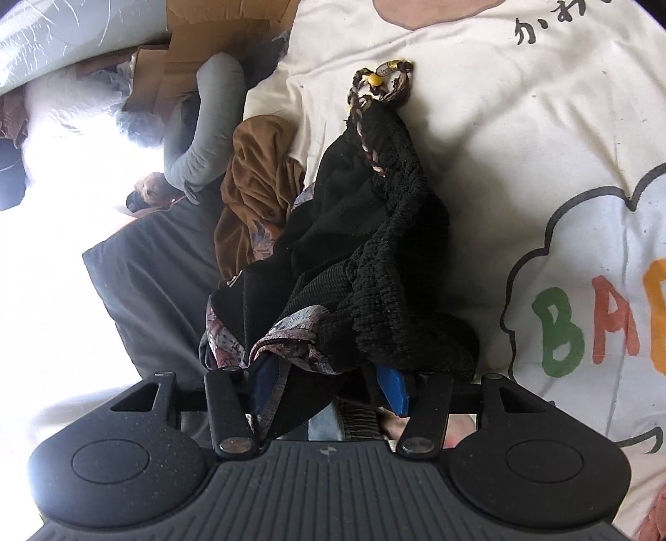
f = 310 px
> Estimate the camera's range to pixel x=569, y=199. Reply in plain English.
Pixel x=569, y=199 appears at a camera distance of 4.3 in.
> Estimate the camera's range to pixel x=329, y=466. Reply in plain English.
Pixel x=329, y=466 appears at a camera distance of 2.0 in.
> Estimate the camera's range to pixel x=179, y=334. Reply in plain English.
Pixel x=179, y=334 appears at a camera distance of 22.5 in.
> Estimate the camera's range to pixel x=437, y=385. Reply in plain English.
Pixel x=437, y=385 appears at a camera distance of 3.2 in.
